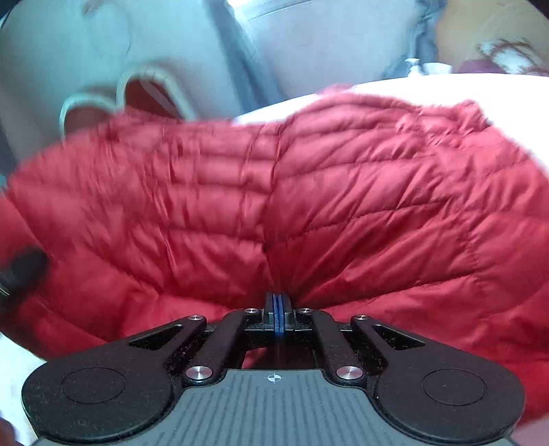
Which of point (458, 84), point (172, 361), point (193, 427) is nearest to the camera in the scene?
point (193, 427)

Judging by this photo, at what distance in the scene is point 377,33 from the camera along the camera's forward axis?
2.652 feet

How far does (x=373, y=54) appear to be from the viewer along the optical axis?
89.4cm

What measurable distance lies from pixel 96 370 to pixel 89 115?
1.706 m

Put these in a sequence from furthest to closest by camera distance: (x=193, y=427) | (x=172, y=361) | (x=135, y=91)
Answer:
(x=135, y=91)
(x=172, y=361)
(x=193, y=427)

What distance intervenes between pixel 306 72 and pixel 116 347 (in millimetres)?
1259

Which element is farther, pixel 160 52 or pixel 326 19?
pixel 160 52

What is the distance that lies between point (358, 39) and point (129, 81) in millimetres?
1133

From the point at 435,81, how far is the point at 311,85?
37.45 inches

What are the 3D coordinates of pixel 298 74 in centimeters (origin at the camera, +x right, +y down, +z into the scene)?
(10.7, -75.6, 103.0)

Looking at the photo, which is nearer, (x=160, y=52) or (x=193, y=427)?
(x=193, y=427)

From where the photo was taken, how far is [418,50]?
29.47 inches

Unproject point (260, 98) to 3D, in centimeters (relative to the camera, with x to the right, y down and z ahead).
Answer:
(-6.5, -59.5, 99.6)

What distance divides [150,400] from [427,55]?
125.7cm

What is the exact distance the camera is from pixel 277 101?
1017 millimetres

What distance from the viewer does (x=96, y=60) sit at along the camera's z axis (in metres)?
0.892

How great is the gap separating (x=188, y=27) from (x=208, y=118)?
1.711ft

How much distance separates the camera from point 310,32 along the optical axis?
0.860 meters

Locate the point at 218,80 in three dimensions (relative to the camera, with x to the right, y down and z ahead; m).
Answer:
(-0.276, -0.754, 1.059)

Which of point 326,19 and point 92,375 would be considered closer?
point 92,375

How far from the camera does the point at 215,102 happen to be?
1154 millimetres

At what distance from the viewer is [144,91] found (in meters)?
1.045

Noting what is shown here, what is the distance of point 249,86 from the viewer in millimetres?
958
